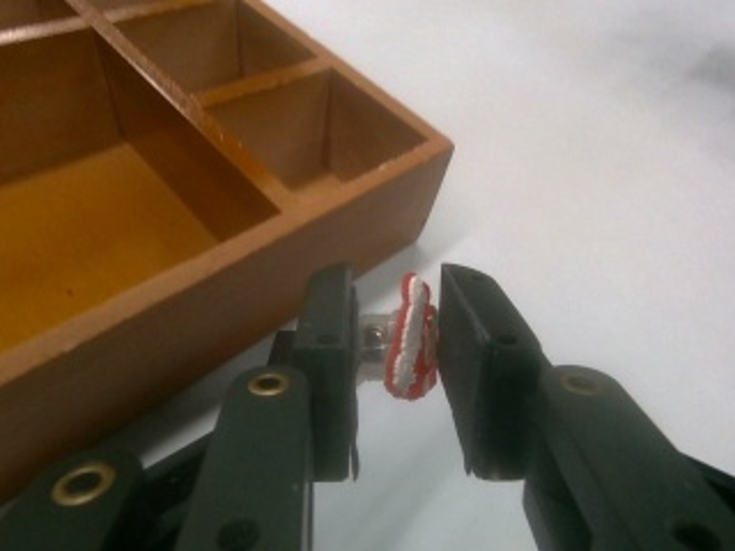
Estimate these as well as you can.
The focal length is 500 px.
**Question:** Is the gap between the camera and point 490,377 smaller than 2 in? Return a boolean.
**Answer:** False

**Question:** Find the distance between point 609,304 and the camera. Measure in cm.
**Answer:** Maybe 21.4 cm.

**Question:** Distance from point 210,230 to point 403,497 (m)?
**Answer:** It comes to 0.118 m.

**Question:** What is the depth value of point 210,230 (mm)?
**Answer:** 192 mm from the camera.

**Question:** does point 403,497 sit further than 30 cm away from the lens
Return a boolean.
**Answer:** False

